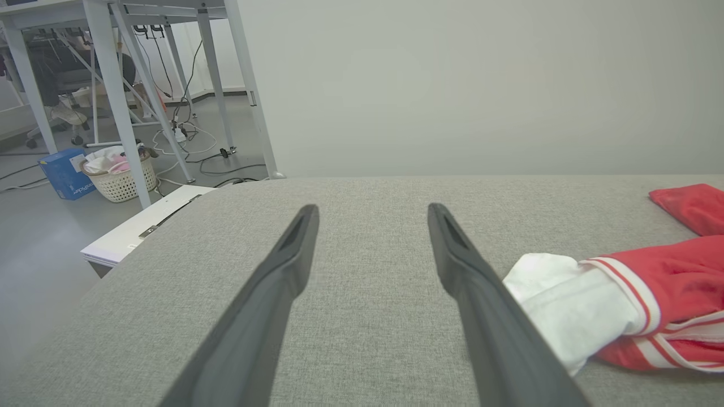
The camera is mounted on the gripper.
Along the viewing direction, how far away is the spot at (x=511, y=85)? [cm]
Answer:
53.9 cm
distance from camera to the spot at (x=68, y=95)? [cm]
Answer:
183.1 cm
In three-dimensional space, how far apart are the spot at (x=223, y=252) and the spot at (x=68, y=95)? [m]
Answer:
2.557 m
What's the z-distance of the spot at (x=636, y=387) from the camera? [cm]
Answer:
16.4 cm
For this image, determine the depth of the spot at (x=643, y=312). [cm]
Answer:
16.1 cm
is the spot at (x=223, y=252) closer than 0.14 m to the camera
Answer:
No
